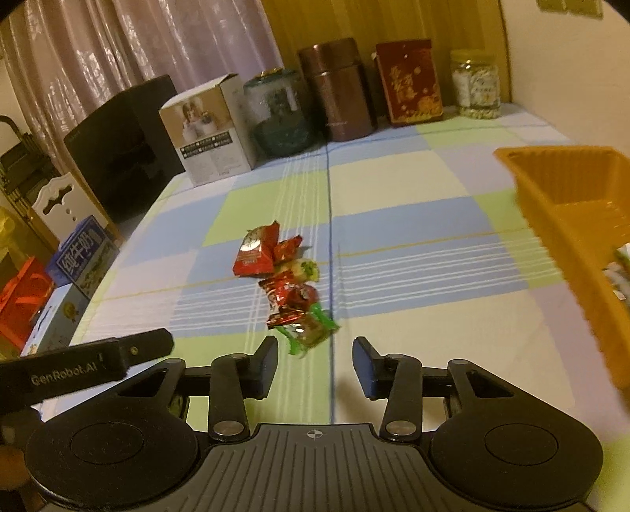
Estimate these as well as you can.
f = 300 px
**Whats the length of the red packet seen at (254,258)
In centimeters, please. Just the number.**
5.3

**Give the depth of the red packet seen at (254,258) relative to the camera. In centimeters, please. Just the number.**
29.7

